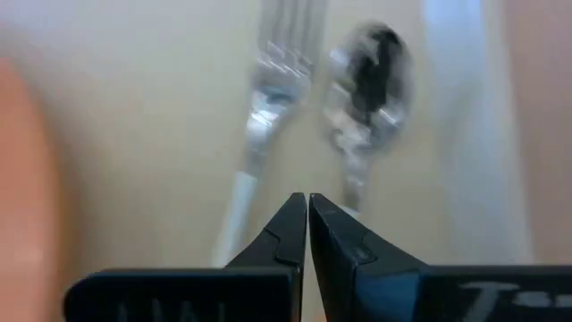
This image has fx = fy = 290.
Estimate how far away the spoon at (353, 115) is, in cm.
14.3
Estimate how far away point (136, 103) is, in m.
0.148
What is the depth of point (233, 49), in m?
0.148
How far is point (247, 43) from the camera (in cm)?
14.8
